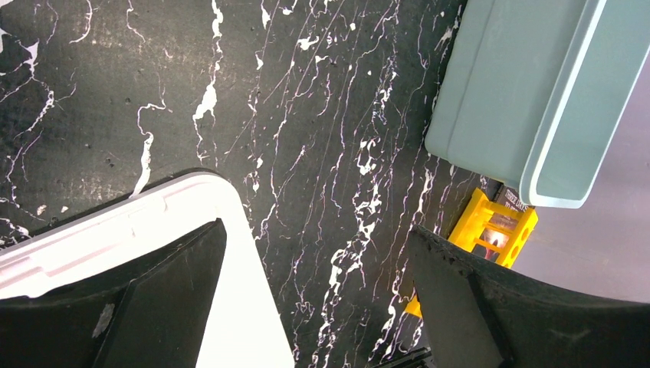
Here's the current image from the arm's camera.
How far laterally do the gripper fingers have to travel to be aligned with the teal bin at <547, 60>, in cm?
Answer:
Right: 21.3 centimetres.
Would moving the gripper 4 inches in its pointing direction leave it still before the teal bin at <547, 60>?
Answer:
Yes.
